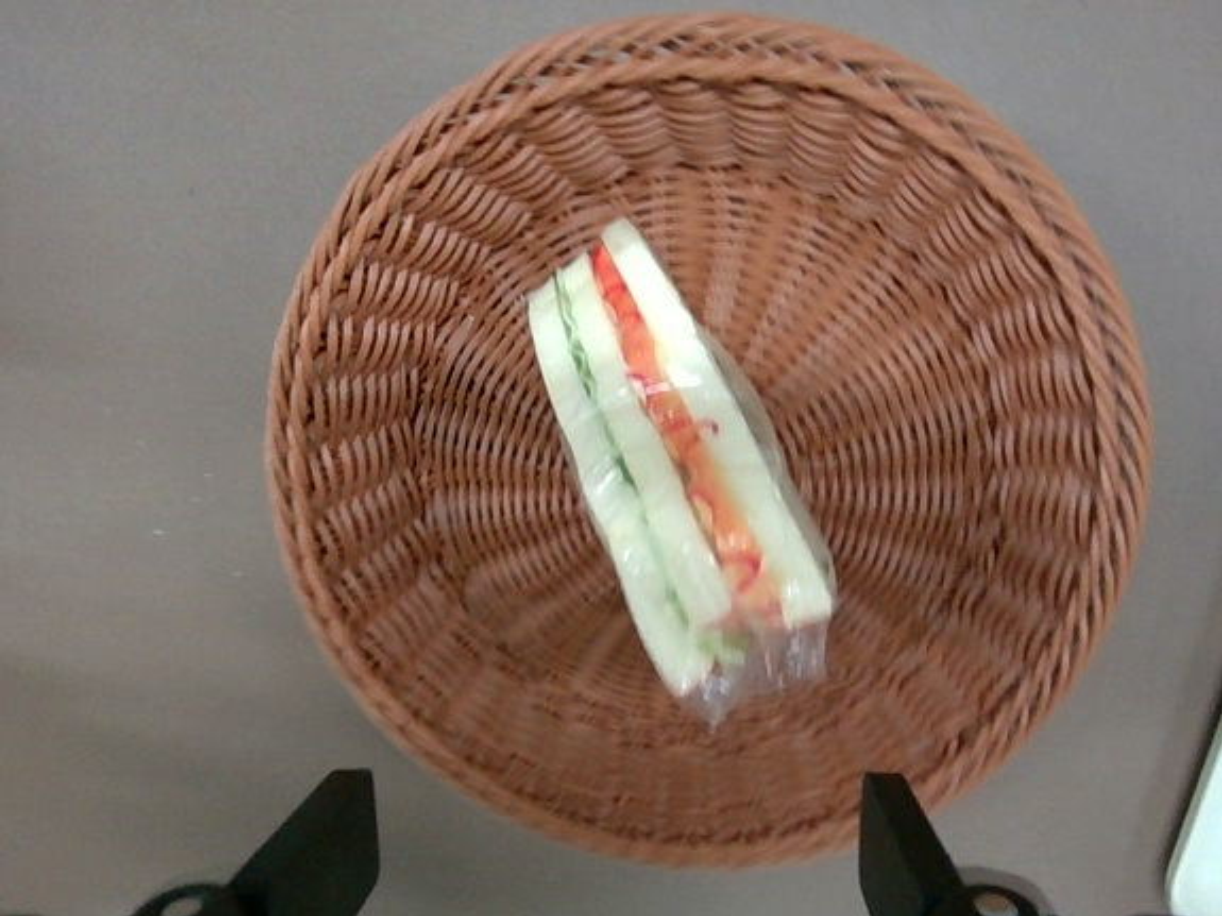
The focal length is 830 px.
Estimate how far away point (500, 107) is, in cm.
23.6
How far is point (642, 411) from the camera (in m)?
0.234
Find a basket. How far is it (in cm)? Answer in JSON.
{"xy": [959, 423], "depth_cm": 30.2}
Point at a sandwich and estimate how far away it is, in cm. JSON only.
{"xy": [676, 500], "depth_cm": 22.0}
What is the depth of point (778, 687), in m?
0.209
